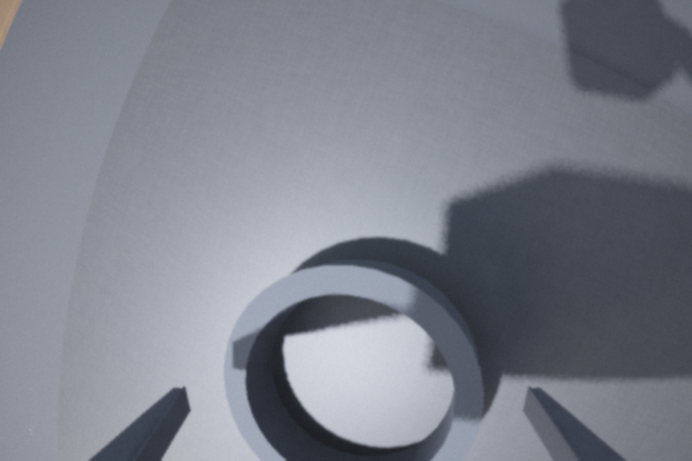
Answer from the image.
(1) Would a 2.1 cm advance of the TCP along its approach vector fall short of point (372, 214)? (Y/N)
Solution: Y.
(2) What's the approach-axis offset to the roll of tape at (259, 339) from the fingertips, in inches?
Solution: Around 1.1 in.
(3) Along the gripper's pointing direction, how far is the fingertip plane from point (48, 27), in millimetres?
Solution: Around 130 mm.
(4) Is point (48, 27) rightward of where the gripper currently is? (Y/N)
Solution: N.
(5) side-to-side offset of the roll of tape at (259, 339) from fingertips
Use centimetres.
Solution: Left: 3.6 cm.
